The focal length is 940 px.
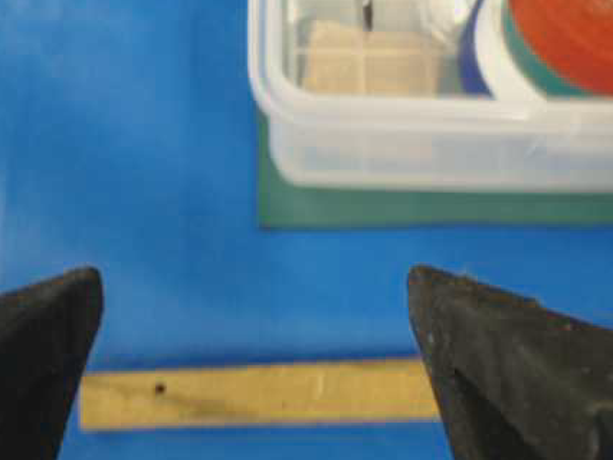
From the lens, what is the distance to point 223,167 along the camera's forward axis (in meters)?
0.332

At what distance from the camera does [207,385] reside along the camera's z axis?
0.295 metres

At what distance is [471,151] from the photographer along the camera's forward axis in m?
0.287

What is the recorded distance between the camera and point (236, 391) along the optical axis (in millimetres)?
295

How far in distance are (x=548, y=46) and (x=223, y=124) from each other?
0.118 metres

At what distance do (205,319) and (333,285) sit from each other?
45 millimetres

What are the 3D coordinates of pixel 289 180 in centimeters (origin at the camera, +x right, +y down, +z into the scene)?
(-0.6, -1.7, 32.2)

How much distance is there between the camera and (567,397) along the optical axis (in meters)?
0.093

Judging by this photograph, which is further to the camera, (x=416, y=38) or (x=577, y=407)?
(x=416, y=38)

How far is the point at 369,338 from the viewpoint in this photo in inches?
12.33

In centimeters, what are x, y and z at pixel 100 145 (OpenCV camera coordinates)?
(-7.4, -3.0, 33.3)

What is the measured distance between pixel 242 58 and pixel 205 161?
4.3cm

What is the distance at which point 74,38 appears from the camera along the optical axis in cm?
34.7

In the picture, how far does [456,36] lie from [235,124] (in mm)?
88

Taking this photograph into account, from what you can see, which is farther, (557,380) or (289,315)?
(289,315)

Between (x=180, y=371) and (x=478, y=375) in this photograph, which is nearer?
(x=478, y=375)

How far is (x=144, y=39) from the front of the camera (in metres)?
0.348

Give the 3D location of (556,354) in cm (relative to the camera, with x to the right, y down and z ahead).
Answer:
(2.8, 1.4, 10.5)

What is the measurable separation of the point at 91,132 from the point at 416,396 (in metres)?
0.147

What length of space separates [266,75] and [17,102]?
0.127 metres

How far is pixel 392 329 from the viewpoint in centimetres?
31.5
